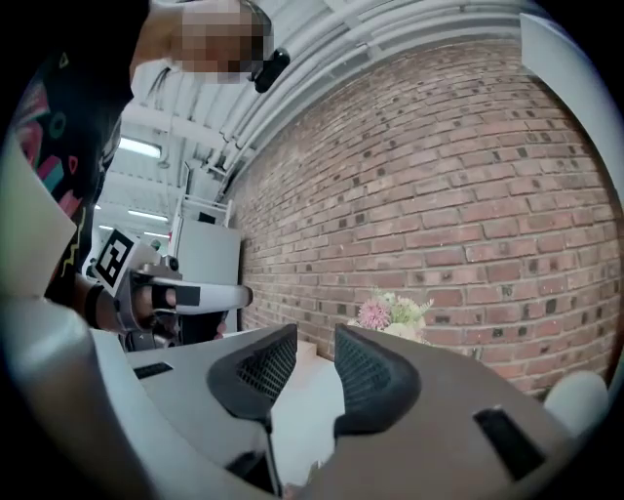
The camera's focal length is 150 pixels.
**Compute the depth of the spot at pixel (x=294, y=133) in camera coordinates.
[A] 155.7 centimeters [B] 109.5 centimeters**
B

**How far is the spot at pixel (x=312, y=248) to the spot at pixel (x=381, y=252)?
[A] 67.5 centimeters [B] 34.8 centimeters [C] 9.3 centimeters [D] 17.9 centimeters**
B

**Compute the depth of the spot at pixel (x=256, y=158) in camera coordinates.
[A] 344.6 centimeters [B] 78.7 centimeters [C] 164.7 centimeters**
C

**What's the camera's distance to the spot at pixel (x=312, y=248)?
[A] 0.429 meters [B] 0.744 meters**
B

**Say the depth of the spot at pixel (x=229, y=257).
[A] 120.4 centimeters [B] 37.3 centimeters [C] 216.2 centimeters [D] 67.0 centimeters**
A

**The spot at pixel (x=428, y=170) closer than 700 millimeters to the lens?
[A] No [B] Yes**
B

